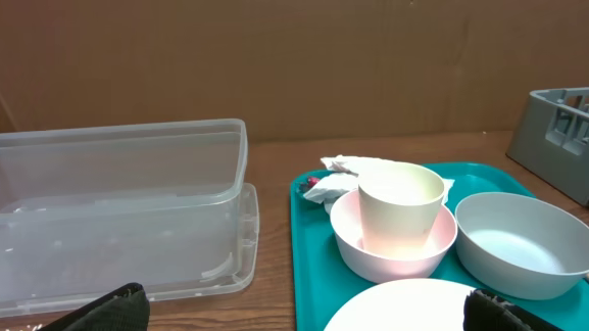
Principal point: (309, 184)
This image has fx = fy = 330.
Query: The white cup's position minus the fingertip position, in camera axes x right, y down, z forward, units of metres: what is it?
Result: 0.091, -0.032, 0.230
